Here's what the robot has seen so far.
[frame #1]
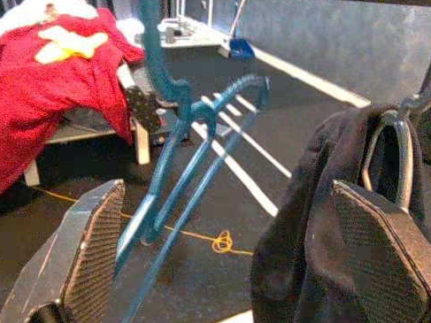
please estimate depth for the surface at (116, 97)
About 1157 millimetres from the camera.
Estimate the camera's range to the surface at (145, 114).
I'd estimate 1139 millimetres.
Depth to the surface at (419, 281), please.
72 millimetres or so.
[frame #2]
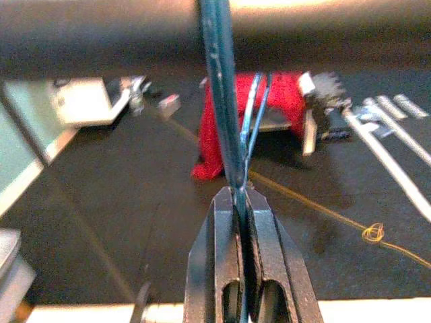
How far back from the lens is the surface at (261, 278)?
I'd say 67 millimetres.
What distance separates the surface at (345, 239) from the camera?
The surface at (345, 239) sits about 1027 millimetres away.
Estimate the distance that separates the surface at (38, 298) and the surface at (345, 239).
Around 1124 millimetres, point to point.
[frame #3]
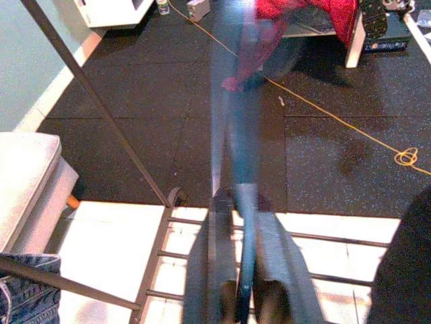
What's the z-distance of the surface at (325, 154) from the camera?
Estimated at 1051 millimetres.
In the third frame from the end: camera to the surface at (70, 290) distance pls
Its depth is about 68 millimetres.
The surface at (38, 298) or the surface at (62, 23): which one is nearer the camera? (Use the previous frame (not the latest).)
The surface at (62, 23) is closer.
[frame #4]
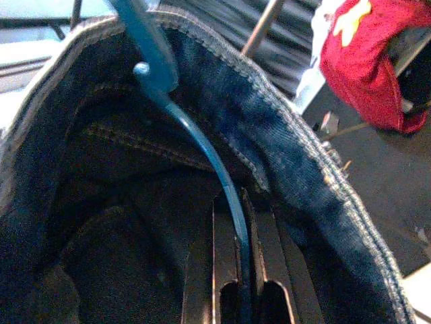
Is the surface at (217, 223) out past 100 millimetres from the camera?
no
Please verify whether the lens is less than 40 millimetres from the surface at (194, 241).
no
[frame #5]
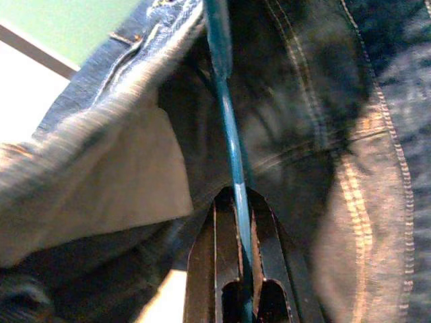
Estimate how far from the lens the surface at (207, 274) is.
I'd estimate 69 millimetres.
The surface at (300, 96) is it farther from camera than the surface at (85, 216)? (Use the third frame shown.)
yes
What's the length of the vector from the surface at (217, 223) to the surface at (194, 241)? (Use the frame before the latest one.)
Best guess: 8 millimetres.
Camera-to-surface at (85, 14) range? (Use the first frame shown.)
Roughly 1510 millimetres from the viewpoint.
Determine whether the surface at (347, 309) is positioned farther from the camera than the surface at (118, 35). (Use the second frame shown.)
yes
